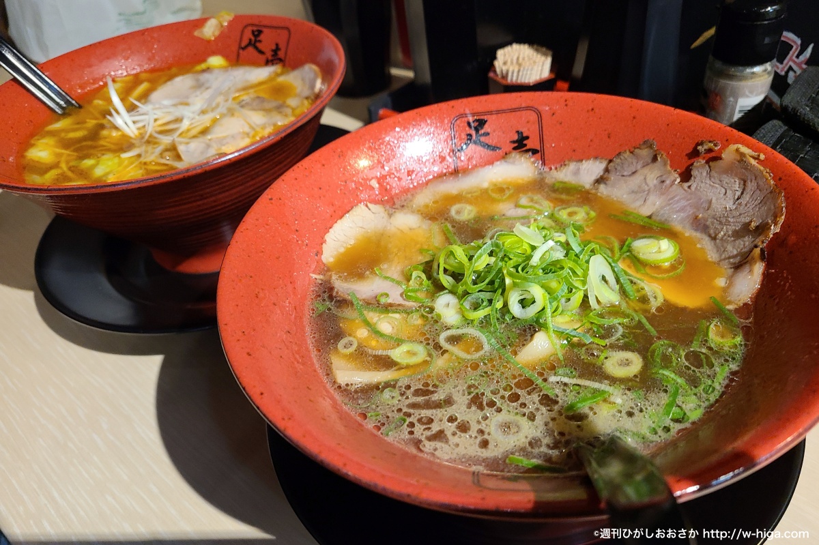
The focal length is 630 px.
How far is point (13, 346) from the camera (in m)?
0.327
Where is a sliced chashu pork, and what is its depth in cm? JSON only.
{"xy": [697, 203], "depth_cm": 28.1}
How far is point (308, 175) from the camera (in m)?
0.291
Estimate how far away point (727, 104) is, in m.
0.339
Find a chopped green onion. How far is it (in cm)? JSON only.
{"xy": [533, 465], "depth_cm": 20.3}
